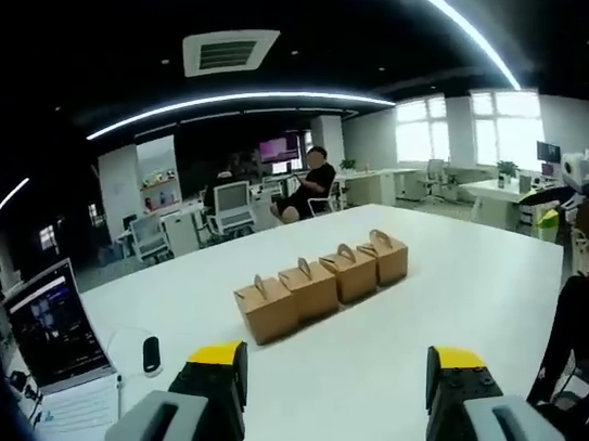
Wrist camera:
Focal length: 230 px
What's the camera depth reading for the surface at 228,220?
105.1 inches.

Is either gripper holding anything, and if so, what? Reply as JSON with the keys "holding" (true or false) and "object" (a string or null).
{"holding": false, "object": null}

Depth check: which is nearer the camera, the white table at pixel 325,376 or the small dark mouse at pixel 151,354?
The white table.

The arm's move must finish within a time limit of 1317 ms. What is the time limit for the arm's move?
The time limit for the arm's move is 1317 ms.

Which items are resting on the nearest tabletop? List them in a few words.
Four cardboard boxes, a laptop, a small dark mouse

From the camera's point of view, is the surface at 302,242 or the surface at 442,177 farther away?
The surface at 442,177.

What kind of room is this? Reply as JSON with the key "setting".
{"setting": "office"}

